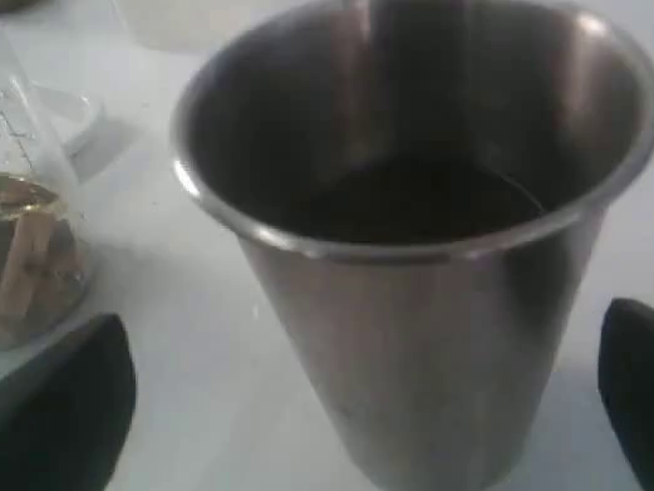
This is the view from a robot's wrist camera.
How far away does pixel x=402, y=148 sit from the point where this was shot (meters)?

0.167 m.

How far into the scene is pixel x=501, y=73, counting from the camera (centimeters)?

14.7 cm.

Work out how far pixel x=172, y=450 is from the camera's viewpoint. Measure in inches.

8.3 in.

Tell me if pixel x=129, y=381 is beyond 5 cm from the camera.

Yes.

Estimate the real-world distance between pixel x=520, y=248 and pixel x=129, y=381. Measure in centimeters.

7.6 cm.

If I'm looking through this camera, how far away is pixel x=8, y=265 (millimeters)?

220 mm.

